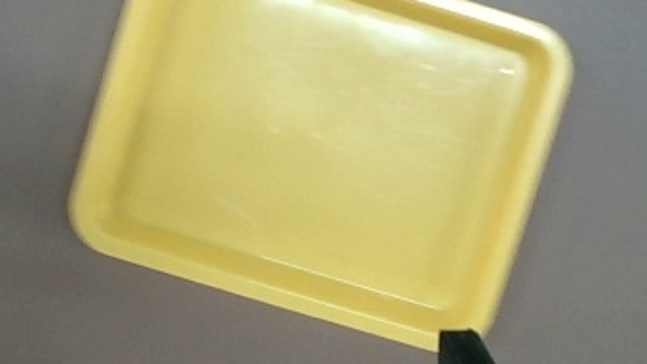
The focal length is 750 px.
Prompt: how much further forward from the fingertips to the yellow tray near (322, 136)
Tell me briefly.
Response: 422 millimeters more.

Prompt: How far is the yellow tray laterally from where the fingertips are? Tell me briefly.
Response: My estimate is 57 millimeters to the right.

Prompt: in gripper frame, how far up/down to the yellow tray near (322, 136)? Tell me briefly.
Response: It's 39 millimeters down.

